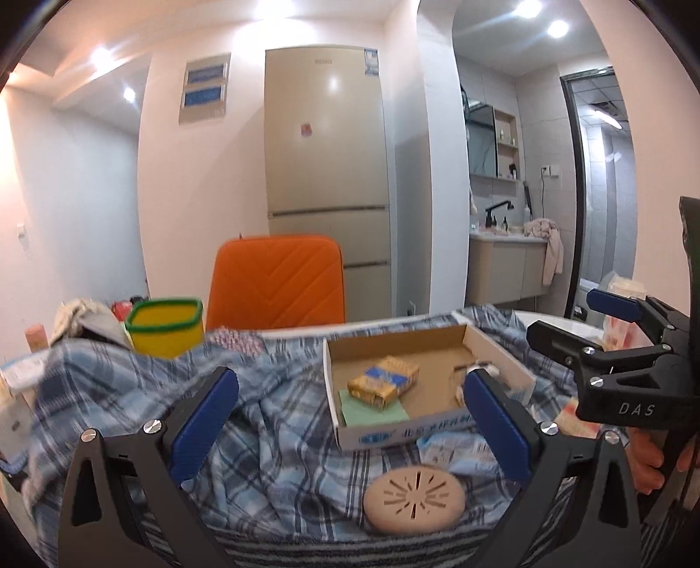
1. What is the distance between the camera and pixel [390, 466]? Reply in plain English.
Looks like 8.5 inches.
2. Answer this for the image: pixel [206, 180] closer to the camera than pixel [358, 188]?
no
3. depth of pixel [374, 256]
Reply in plain English.
Looks like 46.3 inches.
